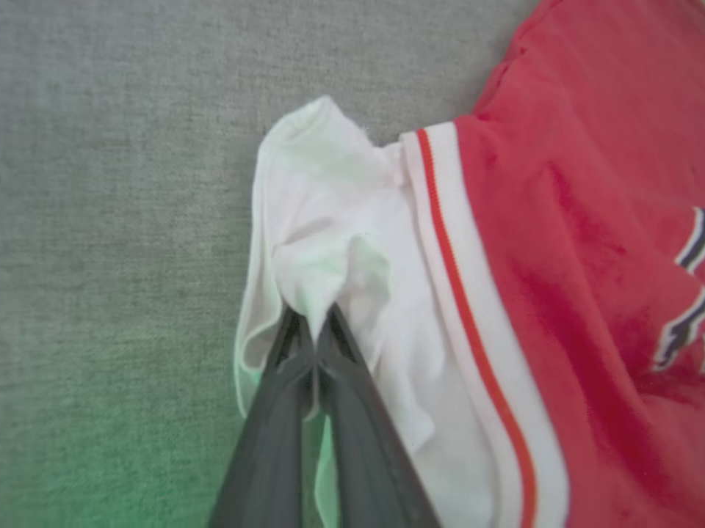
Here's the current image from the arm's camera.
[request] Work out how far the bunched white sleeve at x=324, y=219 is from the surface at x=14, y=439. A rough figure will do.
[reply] Between the bunched white sleeve at x=324, y=219 and the surface at x=14, y=439, the distance is 90 millimeters.
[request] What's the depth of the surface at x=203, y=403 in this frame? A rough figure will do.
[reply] The range from the camera to the surface at x=203, y=403 is 86 millimeters.
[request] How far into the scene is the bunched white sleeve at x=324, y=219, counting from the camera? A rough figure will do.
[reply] The depth at the bunched white sleeve at x=324, y=219 is 100 millimeters.
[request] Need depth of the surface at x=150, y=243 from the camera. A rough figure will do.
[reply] From the viewpoint of this photo, the surface at x=150, y=243 is 88 millimeters away.
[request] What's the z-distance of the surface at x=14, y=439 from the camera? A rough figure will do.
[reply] The surface at x=14, y=439 appears at a camera distance of 71 millimeters.
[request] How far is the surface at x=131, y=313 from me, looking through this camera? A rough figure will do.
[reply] The surface at x=131, y=313 has a depth from the camera of 84 millimeters.
